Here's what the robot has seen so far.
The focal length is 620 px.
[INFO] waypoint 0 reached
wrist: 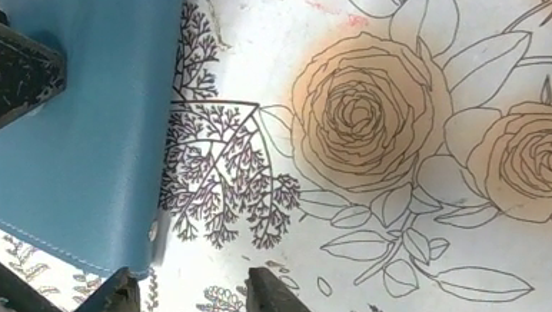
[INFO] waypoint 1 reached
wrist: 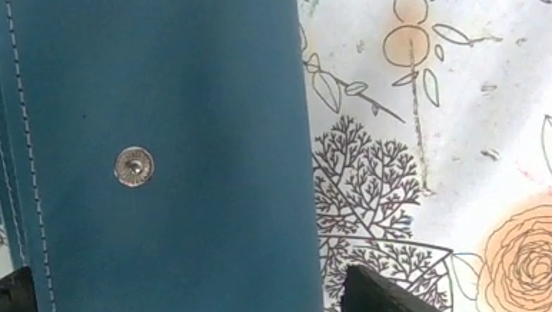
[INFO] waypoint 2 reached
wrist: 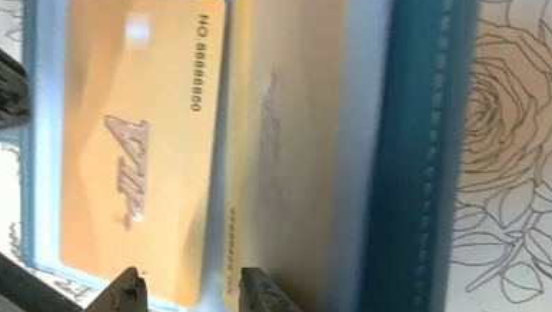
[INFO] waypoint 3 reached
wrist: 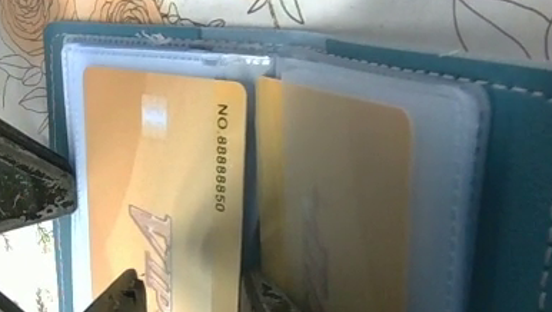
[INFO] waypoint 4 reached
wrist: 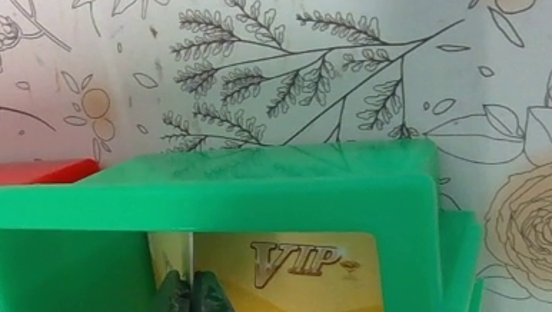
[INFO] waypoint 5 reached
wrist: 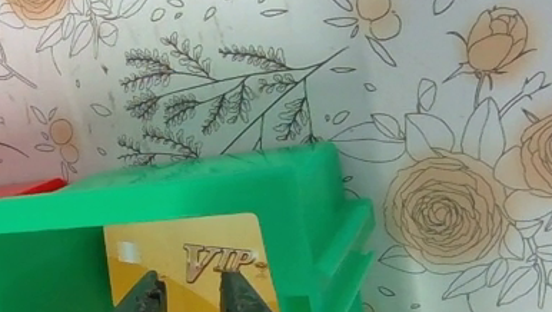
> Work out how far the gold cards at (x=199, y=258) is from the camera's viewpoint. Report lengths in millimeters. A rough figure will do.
Around 223 mm.
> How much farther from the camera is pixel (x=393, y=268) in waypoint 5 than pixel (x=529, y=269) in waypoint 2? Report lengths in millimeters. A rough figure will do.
76 mm.
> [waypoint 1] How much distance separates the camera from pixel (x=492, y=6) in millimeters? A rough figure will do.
Around 177 mm.
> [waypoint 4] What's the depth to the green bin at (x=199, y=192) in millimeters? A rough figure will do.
Around 123 mm.
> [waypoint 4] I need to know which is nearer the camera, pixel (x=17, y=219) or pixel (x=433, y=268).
Pixel (x=433, y=268).
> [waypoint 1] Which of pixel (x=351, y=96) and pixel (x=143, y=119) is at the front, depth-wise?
Pixel (x=143, y=119).
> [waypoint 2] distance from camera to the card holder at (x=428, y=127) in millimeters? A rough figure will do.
Around 118 mm.
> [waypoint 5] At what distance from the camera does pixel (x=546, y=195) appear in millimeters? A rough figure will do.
Around 202 mm.
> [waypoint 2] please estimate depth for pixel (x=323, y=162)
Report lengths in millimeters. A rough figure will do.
Around 131 mm.
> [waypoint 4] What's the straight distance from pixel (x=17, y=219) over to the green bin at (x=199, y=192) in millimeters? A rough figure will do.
Around 51 mm.
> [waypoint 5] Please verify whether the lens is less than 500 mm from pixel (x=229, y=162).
Yep.
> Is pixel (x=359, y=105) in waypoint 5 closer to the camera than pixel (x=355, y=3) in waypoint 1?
Nope.
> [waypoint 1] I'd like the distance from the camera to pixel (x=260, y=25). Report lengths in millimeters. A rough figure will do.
Around 145 mm.
